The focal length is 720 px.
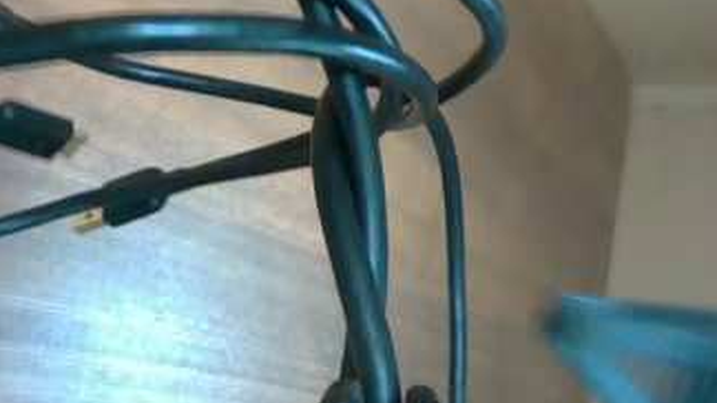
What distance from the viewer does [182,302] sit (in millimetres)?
371

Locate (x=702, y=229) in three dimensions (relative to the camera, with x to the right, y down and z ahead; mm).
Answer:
(441, 35, 901)

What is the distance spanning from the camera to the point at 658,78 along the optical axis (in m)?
0.962

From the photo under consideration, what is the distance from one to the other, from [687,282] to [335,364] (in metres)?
0.598

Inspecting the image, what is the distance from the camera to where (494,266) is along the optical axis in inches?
26.18

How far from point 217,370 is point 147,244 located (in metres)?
0.087

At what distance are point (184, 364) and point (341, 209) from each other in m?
0.305

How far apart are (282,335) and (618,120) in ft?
2.201

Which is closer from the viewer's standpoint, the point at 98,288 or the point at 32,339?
the point at 32,339

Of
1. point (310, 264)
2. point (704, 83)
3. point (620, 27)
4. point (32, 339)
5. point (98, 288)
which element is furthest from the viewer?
point (704, 83)

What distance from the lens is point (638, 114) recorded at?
38.89 inches

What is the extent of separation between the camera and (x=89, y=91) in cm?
31.9

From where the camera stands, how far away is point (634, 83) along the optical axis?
3.241ft

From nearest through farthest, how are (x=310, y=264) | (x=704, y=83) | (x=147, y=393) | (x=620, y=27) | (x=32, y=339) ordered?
1. (x=32, y=339)
2. (x=147, y=393)
3. (x=310, y=264)
4. (x=620, y=27)
5. (x=704, y=83)

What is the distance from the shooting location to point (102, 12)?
1.054 feet

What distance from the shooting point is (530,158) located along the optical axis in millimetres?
712

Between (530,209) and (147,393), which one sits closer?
(147,393)

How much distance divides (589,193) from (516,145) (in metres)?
0.229

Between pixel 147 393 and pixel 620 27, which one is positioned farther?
pixel 620 27

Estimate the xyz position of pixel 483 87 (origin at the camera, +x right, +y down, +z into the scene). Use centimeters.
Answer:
(11.0, -10.0, 62.1)

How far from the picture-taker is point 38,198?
11.98 inches

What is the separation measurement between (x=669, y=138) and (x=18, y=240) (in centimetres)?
87.1

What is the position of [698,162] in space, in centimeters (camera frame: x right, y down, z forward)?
(44.9, -5.1, 92.6)
